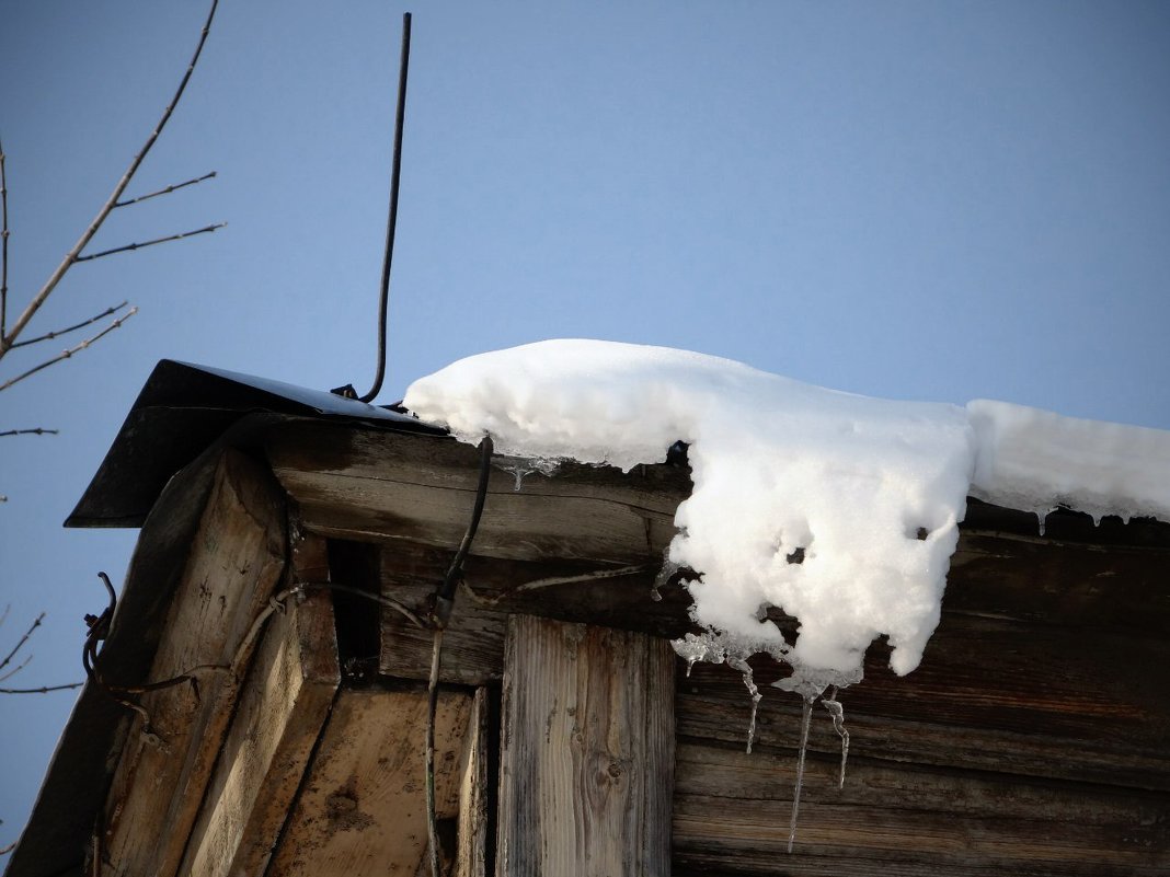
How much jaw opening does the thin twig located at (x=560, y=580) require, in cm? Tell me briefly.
The span of the thin twig located at (x=560, y=580) from edge to edge is 0.7 centimetres.
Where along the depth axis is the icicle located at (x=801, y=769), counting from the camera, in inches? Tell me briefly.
The camera is separated from the icicle located at (x=801, y=769) by 50.7 inches.
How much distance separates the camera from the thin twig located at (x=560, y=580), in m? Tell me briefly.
The camera sees the thin twig located at (x=560, y=580) at a depth of 1.296 metres.
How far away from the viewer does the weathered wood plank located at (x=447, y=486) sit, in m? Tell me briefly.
The weathered wood plank located at (x=447, y=486) sits 1.276 metres from the camera.
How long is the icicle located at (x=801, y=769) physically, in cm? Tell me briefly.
The overall length of the icicle located at (x=801, y=769) works out to 15.0 centimetres.
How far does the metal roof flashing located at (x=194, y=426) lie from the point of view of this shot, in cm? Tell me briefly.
The metal roof flashing located at (x=194, y=426) sits 133.6 centimetres from the camera.
